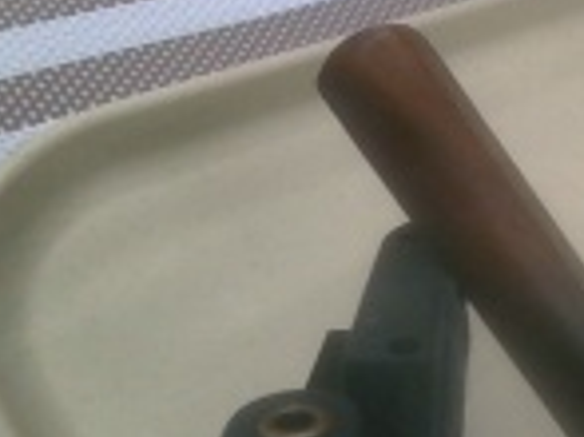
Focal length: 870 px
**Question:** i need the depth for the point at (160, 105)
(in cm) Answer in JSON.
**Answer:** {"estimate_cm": 15.3}

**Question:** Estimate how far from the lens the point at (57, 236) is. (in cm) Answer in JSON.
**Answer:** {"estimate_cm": 14.6}

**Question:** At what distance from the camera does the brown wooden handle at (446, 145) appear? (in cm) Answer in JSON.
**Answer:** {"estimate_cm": 8.3}

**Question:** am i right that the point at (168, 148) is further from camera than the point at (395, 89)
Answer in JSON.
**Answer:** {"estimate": true}

